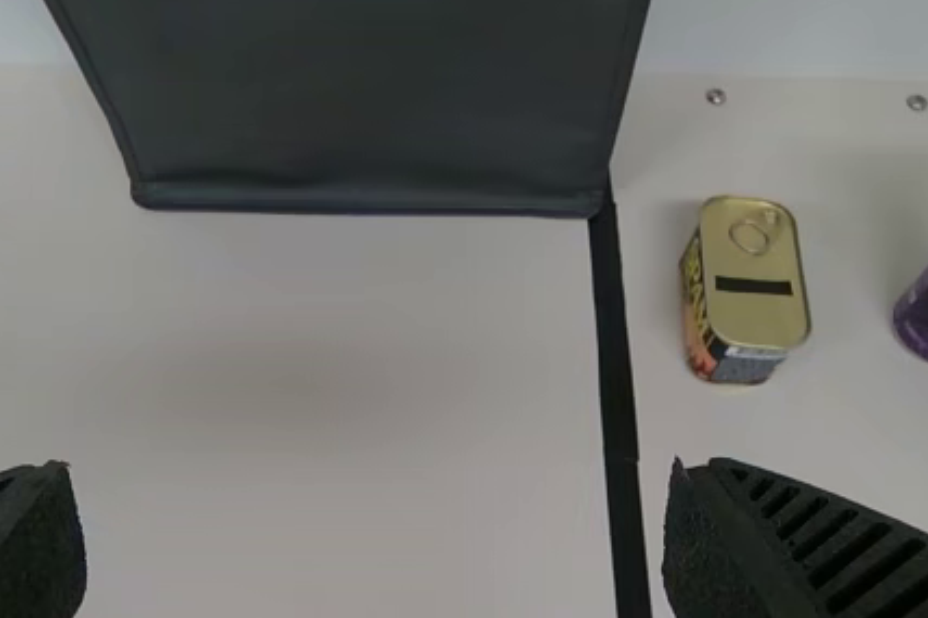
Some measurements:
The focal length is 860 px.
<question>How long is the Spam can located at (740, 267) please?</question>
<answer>approx. 0.110m</answer>
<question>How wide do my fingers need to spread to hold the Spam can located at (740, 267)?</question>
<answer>approx. 0.064m</answer>
